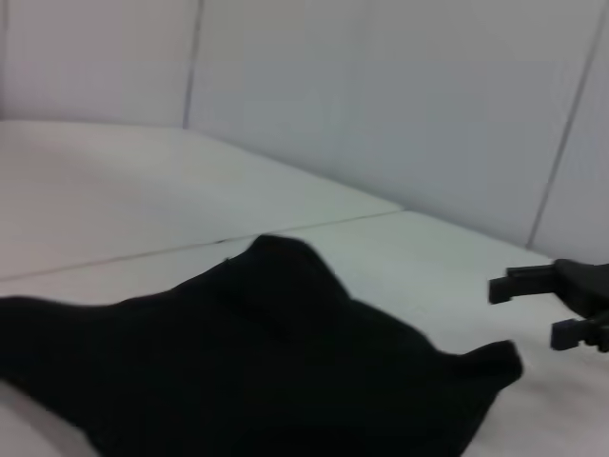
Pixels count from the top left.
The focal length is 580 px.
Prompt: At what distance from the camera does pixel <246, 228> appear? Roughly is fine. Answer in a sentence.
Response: The z-distance from the camera to pixel <246, 228> is 69 centimeters.

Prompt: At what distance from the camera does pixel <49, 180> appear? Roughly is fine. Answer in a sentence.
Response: The z-distance from the camera to pixel <49, 180> is 71 centimeters.

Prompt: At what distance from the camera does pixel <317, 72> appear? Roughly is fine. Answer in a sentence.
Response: The z-distance from the camera to pixel <317, 72> is 103 centimeters.

